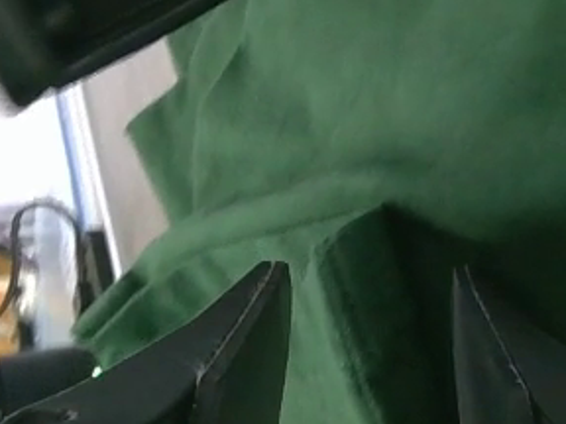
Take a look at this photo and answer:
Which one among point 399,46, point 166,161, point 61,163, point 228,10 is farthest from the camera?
point 61,163

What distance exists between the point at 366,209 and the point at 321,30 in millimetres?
51

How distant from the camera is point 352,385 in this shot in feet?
0.470

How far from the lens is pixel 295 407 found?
7.96 inches

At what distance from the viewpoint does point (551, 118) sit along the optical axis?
11.4cm

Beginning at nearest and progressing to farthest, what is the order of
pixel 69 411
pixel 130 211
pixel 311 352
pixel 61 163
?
pixel 69 411, pixel 311 352, pixel 130 211, pixel 61 163

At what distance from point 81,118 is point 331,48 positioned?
388mm

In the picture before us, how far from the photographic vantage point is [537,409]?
7.3cm

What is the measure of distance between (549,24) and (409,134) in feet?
0.139

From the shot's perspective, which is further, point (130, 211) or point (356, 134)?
point (130, 211)

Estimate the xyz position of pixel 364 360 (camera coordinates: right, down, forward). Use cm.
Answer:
(1.5, 2.7, 14.2)

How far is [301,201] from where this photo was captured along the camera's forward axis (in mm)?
181

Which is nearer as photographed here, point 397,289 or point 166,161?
point 397,289

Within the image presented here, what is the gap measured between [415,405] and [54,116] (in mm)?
538

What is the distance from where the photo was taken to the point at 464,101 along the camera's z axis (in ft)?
0.436

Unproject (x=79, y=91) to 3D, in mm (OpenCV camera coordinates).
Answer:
(-137, -83, 544)

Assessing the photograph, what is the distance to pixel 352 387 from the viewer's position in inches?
5.65

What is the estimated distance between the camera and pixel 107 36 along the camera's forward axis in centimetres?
13.0

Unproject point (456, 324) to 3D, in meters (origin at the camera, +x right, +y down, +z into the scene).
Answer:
(0.031, 0.020, 0.136)

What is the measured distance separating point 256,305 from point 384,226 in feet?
0.147

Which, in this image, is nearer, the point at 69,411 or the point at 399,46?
the point at 69,411

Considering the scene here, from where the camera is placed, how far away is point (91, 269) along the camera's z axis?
497mm

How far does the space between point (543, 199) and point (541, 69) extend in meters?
0.020
